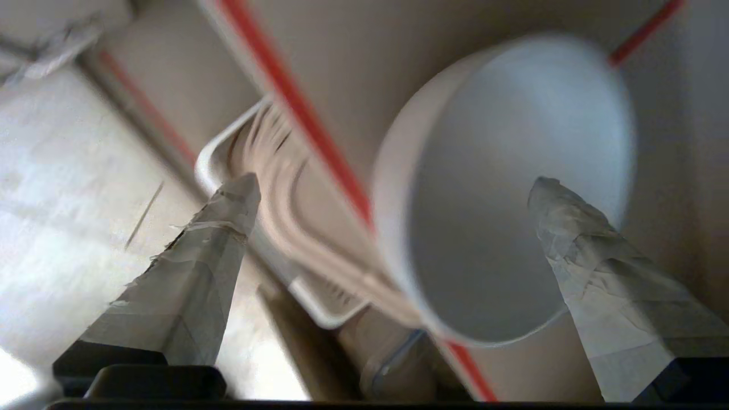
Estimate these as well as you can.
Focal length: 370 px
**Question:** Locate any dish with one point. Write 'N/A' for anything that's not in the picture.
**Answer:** (512, 188)

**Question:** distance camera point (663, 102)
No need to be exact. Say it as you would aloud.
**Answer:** twenty-seven centimetres

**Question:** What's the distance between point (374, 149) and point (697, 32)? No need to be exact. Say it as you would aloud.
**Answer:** twenty-six centimetres

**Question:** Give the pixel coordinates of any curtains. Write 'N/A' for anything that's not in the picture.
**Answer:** N/A

